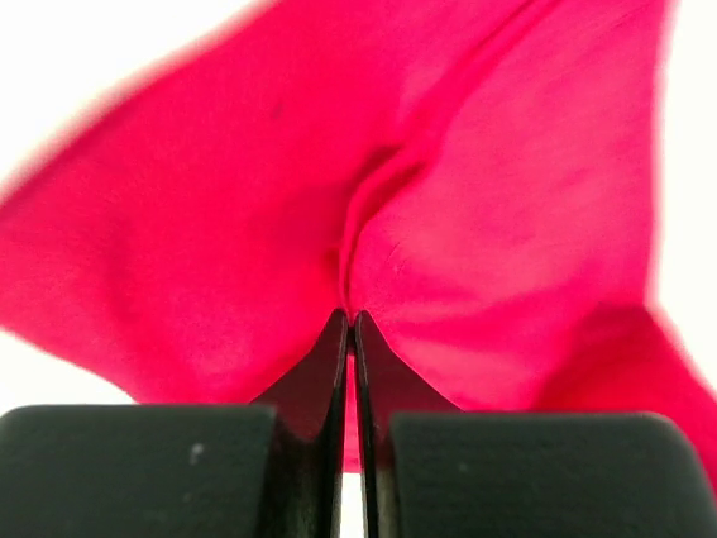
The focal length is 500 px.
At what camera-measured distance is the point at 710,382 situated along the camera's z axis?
0.373 m

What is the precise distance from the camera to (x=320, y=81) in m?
0.156

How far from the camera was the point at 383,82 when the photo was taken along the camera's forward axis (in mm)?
162

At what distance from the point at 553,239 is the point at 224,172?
0.466ft

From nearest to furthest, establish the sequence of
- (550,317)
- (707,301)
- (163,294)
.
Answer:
1. (163,294)
2. (550,317)
3. (707,301)

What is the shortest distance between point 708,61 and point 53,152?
248 mm

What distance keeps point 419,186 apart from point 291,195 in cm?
4.7

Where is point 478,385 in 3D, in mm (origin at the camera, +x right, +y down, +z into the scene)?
(57, 55, 236)

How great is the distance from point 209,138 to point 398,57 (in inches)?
2.61

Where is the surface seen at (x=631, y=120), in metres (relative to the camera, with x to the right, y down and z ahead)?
(0.114, -0.062, 0.205)

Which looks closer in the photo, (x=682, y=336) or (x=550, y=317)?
(x=550, y=317)

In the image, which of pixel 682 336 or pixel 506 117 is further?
pixel 682 336

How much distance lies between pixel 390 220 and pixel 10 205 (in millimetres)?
120

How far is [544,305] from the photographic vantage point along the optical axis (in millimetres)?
229

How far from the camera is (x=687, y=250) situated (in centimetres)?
27.0

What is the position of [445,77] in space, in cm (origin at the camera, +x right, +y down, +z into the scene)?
(3.0, -6.5, 16.8)

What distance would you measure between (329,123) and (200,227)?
5.5 centimetres

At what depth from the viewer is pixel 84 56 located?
12.4cm

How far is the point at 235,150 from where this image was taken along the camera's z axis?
15.6cm

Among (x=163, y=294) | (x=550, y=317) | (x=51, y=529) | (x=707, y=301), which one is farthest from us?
(x=707, y=301)

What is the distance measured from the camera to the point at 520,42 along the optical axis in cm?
17.0

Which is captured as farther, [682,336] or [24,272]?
[682,336]

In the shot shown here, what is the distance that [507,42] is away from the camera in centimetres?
16.9
